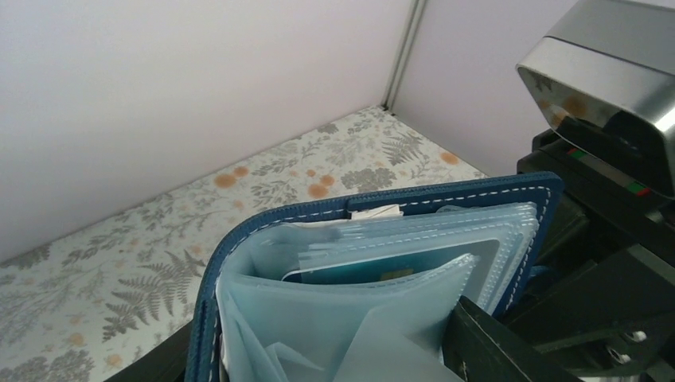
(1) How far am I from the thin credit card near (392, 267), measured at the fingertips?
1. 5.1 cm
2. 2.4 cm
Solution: 2
